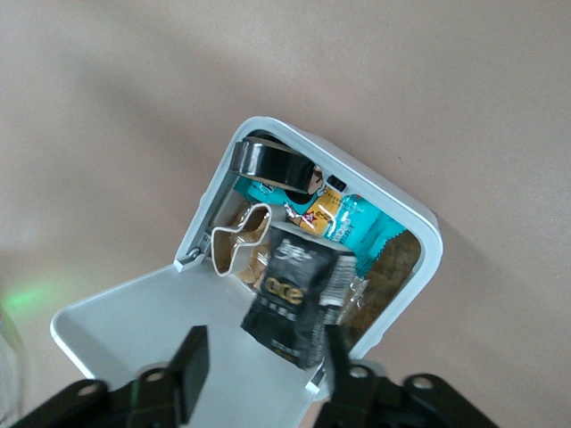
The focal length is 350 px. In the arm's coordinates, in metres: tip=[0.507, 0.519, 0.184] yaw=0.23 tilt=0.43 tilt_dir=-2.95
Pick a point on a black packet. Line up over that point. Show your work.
Black packet: pixel (310, 272)
Where the gripper would land: (295, 313)
Error right in the picture ≈ 0.009 m
Error up in the picture ≈ 0.026 m
Picture right, in the arm's axes = (cos(yaw), sin(yaw)) = (cos(0.23), sin(0.23)) = (0.974, 0.228)
Picture up, in the arm's axes = (-sin(yaw), cos(yaw)) = (-0.228, 0.974)
Move = error right × picture right + error up × picture up = 0.009 × (0.974, 0.228) + 0.026 × (-0.228, 0.974) = (0.003, 0.027) m
Goal = tip + move = (0.507, 0.519) + (0.003, 0.027) = (0.510, 0.546) m
Length of the move = √(0.003² + 0.027²) = 0.027 m
Lined up before the move (within 0.02 m)? 0.027 ≥ 0.02, so no
